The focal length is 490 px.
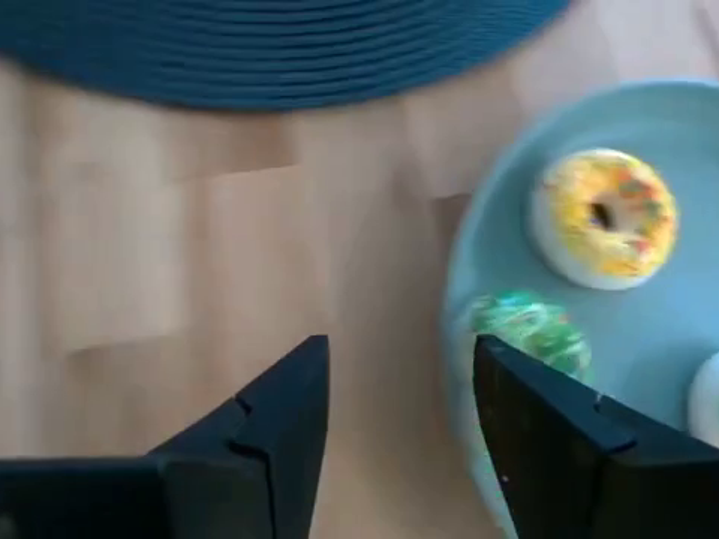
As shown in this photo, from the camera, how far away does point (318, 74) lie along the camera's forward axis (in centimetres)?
17.7

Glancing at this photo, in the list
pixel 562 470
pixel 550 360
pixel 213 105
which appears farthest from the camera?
pixel 213 105

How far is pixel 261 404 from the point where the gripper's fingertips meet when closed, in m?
0.045

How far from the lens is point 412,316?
0.542 feet

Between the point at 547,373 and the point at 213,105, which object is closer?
the point at 547,373

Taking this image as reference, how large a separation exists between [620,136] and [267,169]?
0.431 feet

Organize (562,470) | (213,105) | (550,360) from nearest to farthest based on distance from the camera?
(562,470)
(550,360)
(213,105)

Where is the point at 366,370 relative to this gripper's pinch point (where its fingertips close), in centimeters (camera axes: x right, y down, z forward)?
(-0.9, 1.4, 5.0)

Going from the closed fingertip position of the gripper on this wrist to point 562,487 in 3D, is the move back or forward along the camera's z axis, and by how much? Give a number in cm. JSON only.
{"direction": "back", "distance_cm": 4.1}

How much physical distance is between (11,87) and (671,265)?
0.243 meters

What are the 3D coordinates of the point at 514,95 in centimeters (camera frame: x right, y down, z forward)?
(6.1, -6.8, 18.9)

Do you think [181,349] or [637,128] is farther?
[637,128]

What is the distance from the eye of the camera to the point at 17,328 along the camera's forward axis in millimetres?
147

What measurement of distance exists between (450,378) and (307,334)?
4.8 centimetres

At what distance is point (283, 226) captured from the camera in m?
0.165

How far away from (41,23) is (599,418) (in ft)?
0.674

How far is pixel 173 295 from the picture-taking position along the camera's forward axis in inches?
6.13

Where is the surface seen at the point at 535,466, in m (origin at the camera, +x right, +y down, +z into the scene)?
(0.028, 0.031, 0.076)

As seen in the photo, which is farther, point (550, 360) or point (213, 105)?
point (213, 105)

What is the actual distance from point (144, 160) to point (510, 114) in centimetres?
13.5

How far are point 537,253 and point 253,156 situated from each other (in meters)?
0.105

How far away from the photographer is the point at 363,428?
0.155 metres

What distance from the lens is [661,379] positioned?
170mm

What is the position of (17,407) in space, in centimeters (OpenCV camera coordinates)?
(-10.2, 4.1, 14.3)

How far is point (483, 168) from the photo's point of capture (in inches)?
7.11

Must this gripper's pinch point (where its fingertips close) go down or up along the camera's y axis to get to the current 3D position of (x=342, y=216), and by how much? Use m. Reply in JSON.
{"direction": "up", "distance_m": 0.037}

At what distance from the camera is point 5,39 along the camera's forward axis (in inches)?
6.47
